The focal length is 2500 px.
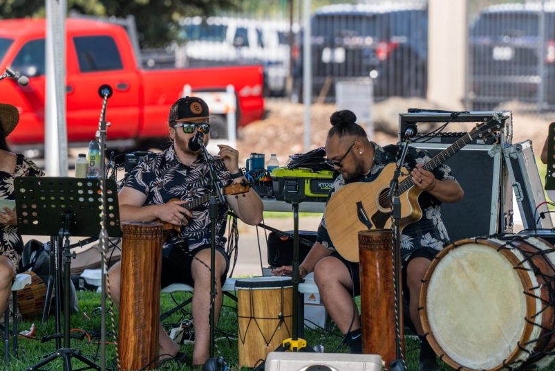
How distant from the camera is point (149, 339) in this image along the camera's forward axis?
13.0m

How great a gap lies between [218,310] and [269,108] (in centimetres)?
2887

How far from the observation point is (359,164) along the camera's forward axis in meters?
13.8

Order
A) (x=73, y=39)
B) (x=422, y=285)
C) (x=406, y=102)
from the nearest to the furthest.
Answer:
(x=422, y=285) → (x=73, y=39) → (x=406, y=102)

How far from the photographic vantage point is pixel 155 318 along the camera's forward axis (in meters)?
13.1

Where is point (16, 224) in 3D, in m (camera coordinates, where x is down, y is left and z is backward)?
(0.21, 1.40, -13.40)

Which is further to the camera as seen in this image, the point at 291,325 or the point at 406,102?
the point at 406,102

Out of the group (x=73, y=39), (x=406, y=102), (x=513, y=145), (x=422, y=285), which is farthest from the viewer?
(x=406, y=102)

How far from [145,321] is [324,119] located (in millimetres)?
27178

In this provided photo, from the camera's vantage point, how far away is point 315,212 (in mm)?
14709

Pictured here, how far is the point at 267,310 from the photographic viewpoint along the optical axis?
13.5 m

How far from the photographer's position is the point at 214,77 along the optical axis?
3239 centimetres

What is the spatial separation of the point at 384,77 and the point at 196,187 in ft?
99.6

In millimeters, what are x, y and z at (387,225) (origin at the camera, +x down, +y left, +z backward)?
(214, -592, -13486)

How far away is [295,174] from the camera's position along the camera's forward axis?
48.4ft

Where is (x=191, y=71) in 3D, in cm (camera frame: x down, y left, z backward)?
(-145, 109, -3188)

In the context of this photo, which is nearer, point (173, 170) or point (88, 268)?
point (173, 170)

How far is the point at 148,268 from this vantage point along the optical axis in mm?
12972

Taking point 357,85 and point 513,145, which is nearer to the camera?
point 513,145

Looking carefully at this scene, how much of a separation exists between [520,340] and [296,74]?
35044 mm

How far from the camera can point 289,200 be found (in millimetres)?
13665

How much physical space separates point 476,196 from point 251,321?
242 cm

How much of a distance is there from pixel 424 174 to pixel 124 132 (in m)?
17.9
